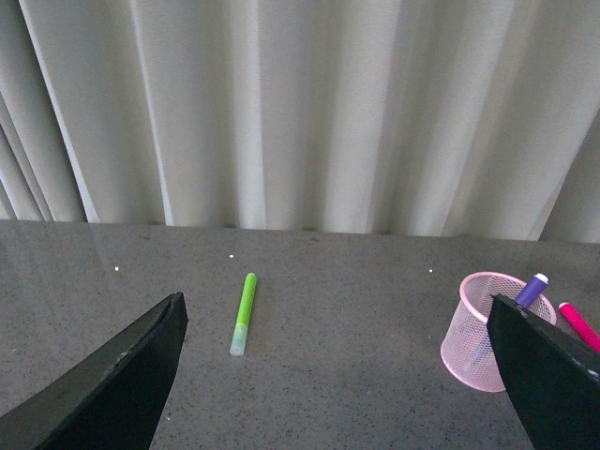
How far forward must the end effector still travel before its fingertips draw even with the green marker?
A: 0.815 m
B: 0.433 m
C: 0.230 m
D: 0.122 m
C: 0.230 m

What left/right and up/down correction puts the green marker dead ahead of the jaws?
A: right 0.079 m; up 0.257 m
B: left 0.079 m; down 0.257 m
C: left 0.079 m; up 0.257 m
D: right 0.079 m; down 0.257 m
B: left 0.079 m; down 0.257 m

